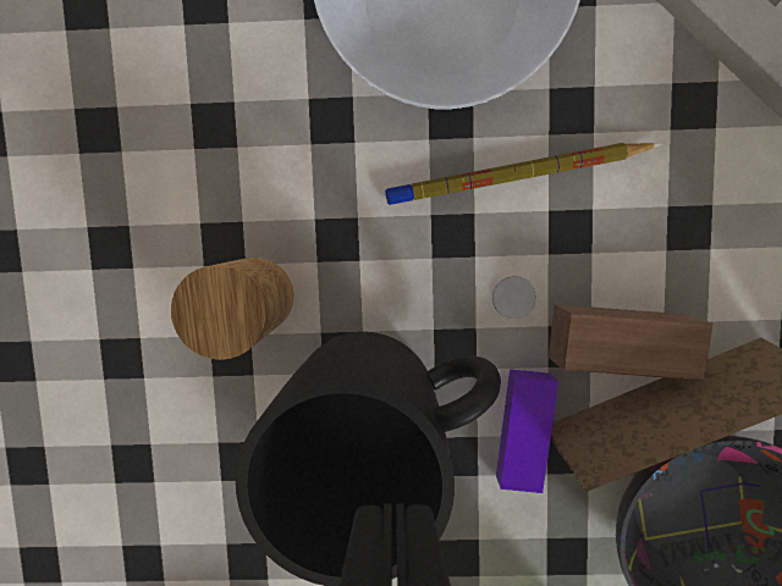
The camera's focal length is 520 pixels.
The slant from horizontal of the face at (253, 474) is 89°.
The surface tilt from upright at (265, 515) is 0°.
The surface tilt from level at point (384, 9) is 0°.
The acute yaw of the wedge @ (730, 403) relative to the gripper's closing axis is 23°.
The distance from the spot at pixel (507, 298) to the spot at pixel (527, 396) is 0.050 meters.
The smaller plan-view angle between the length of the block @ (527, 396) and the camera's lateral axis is 85°.
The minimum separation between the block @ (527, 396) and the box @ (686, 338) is 0.009 meters.
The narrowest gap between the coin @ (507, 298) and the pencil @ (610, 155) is 0.047 meters.
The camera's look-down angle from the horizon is 82°.
